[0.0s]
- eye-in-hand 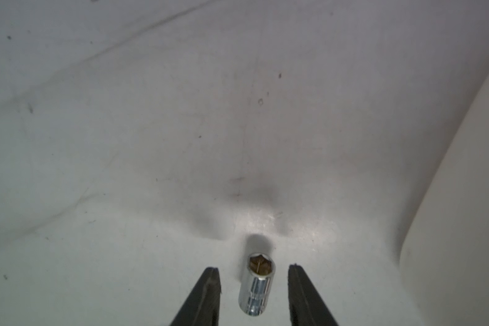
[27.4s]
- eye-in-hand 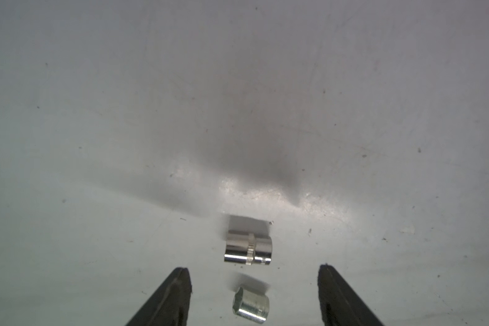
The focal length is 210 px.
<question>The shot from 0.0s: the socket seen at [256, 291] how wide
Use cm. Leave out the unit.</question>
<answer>1.6</answer>
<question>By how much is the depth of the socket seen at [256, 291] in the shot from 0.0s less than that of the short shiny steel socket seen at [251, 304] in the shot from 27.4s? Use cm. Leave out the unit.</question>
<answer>2.8</answer>
